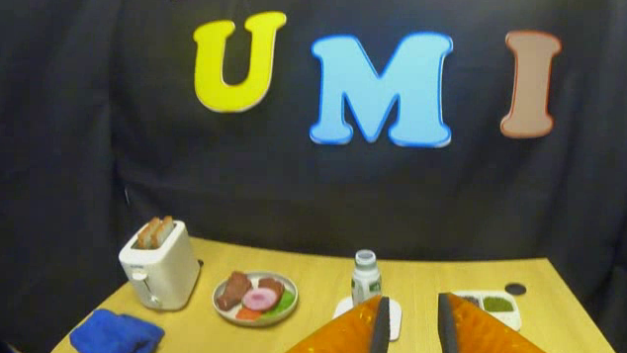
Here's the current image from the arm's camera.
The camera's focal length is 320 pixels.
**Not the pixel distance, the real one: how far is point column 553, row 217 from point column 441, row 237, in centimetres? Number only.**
32.1

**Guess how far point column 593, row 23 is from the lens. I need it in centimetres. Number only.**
48.0

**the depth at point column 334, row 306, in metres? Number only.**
0.663

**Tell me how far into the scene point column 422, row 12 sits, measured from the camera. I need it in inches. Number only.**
25.1

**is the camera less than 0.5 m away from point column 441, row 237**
no

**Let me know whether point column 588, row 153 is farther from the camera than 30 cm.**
yes

